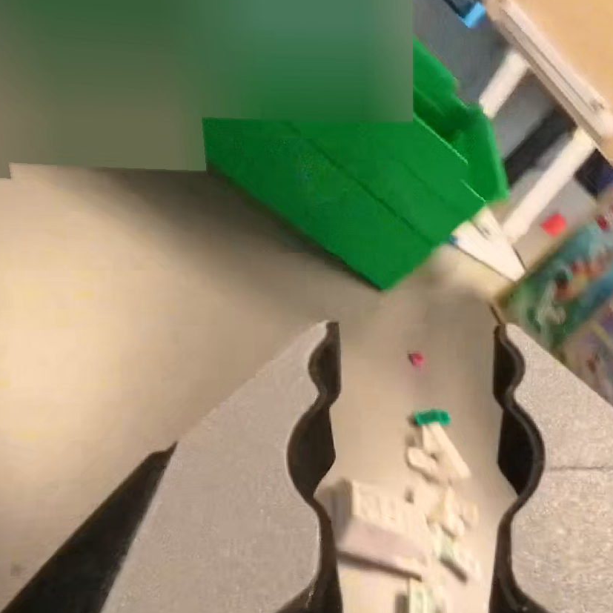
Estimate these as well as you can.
(1) How much larger is the depth of pixel (482,571) than that of pixel (81,482)? Measure in cm.
Solution: 6.7 cm
(2) Say which is more distant from the camera: pixel (142,589) or pixel (426,518).
Solution: pixel (426,518)
(3) Give an estimate of the distance between pixel (482,571) and pixel (81,482). Measure in cm.
Solution: 18.2 cm
(4) how far between pixel (142,589) and pixel (426,518)
Measure in cm.
Solution: 21.6 cm
